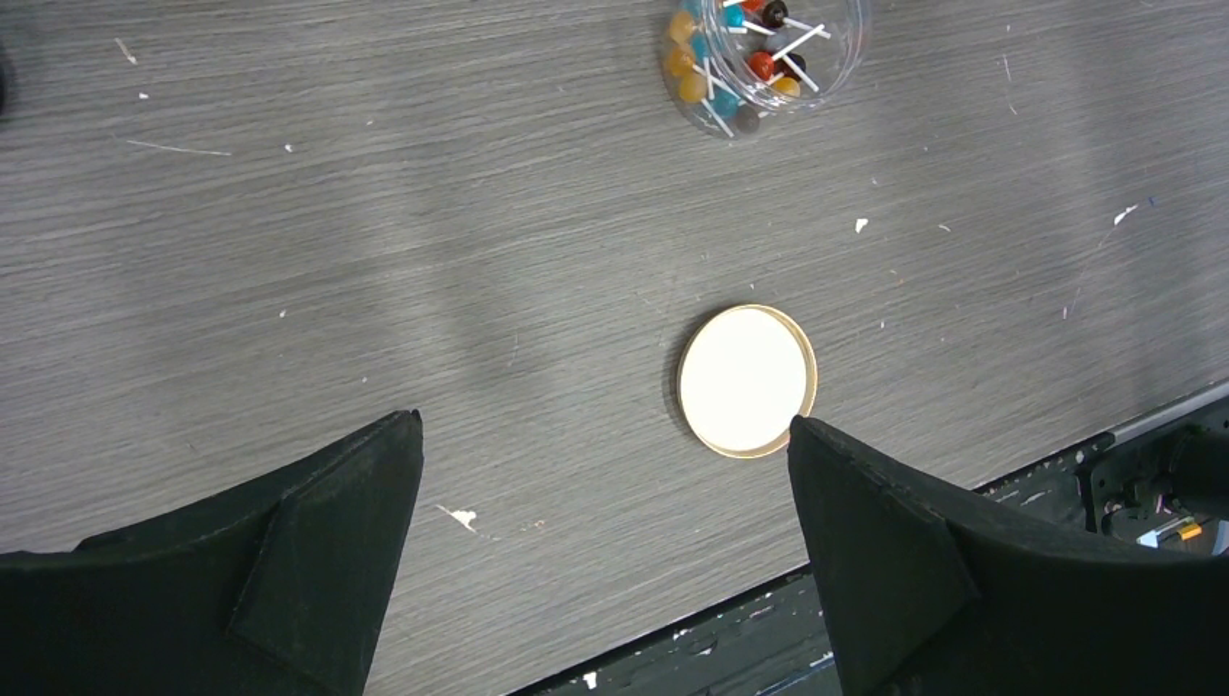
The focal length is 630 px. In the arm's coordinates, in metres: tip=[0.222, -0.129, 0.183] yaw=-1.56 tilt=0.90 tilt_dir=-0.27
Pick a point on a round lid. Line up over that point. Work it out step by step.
Round lid: pixel (748, 376)
Going straight down, the gripper lands at: (494, 379)
Gap right in the picture ≈ 0.141 m
Gap up in the picture ≈ -0.002 m
Picture right, in the arm's axes = (cos(yaw), sin(yaw)) = (cos(-1.56), sin(-1.56)) = (0.011, -1.000)
Picture up, in the arm's axes = (-sin(yaw), cos(yaw)) = (1.000, 0.011)
Move = gap right × picture right + gap up × picture up = 0.141 × (0.011, -1.000) + (-0.002) × (1.000, 0.011) = (0.000, -0.141) m
New position = tip + move = (0.222, -0.129) + (0.000, -0.141) = (0.222, -0.270) m
Distance to move = √(0.000² + (-0.141)²) = 0.141 m
Lined up to begin with (within 0.02 m)? 0.141 ≥ 0.02, so no
